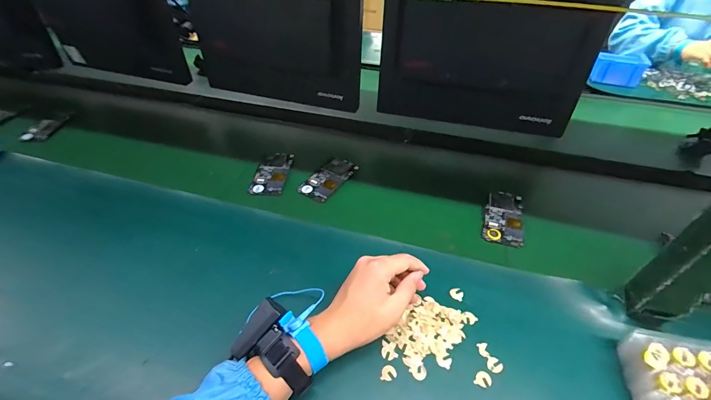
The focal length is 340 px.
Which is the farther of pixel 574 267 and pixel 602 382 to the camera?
pixel 574 267

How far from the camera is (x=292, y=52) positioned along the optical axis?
69.6 cm

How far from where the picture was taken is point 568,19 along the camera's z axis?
554 millimetres

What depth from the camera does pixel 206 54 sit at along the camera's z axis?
79.1 centimetres

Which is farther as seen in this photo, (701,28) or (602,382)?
(701,28)

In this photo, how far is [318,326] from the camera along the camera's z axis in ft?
1.260

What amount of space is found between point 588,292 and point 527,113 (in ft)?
1.127

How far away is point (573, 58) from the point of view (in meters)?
0.580

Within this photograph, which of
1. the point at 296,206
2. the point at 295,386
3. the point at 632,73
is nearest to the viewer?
the point at 295,386

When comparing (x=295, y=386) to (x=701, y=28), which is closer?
(x=295, y=386)

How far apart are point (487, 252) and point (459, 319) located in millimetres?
135

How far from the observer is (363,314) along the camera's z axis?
38.3 cm

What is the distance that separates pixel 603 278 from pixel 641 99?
2.228 feet

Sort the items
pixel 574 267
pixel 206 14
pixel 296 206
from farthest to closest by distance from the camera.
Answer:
pixel 206 14
pixel 296 206
pixel 574 267

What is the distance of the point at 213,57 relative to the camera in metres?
0.792

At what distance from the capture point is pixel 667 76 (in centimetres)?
99.6

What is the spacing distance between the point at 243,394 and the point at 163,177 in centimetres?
108.0

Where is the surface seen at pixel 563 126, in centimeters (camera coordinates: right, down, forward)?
(39.2, -13.9, 64.4)

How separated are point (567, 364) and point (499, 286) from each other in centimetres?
11.9

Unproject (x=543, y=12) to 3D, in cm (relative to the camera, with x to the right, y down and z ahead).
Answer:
(30.7, -30.6, 55.9)

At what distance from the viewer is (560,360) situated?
41.7 cm

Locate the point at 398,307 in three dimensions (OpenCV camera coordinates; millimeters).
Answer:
(50, 125, 398)

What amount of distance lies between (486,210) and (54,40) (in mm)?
1180
